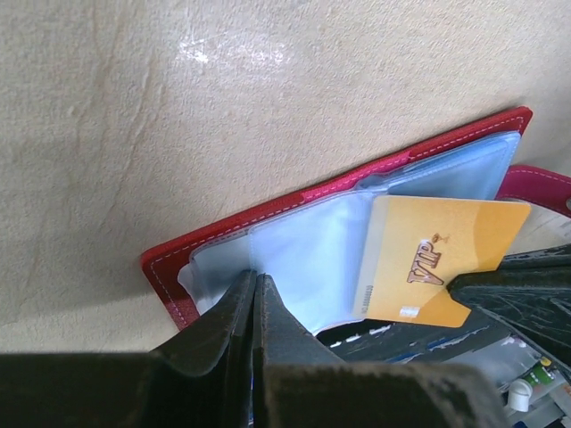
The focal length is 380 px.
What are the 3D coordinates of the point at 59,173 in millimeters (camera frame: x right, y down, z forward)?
(-55, -10, 91)

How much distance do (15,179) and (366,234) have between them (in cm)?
11.6

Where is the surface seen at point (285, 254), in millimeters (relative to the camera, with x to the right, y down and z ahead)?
(0, 15, 144)

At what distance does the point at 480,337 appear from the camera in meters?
0.39

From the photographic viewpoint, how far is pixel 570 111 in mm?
180

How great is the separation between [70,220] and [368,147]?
0.314ft

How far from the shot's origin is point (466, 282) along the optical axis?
6.31 inches

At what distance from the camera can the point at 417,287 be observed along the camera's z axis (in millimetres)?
171

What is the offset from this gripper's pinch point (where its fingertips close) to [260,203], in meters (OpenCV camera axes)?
(0.003, -0.029, -0.019)

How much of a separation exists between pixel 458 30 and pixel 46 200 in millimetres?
126

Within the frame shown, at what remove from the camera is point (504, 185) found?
0.19 meters

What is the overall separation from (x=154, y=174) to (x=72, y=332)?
0.07m

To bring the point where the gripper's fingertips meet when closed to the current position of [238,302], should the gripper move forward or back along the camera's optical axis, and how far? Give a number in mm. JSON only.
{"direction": "back", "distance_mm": 41}

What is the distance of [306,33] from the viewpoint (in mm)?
96

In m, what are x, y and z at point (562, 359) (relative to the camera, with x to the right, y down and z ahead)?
(0.119, 0.063, 0.166)

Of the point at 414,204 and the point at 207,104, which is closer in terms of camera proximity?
the point at 207,104

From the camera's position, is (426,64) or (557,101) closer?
(426,64)

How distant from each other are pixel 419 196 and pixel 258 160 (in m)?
0.07

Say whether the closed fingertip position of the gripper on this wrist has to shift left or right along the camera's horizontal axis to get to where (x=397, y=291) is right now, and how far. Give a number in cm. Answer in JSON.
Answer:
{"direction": "right", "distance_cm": 6.2}

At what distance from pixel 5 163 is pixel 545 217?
300mm

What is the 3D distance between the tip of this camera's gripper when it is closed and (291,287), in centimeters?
1.9

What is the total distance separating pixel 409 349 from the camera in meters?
0.31

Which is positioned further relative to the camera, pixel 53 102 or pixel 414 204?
pixel 414 204

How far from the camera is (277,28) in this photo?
0.09 meters

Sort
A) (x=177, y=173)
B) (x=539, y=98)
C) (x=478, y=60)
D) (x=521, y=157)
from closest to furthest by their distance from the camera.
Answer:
(x=177, y=173) < (x=478, y=60) < (x=539, y=98) < (x=521, y=157)

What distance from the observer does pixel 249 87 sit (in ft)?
0.32

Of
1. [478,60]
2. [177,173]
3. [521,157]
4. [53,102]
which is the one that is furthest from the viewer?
[521,157]
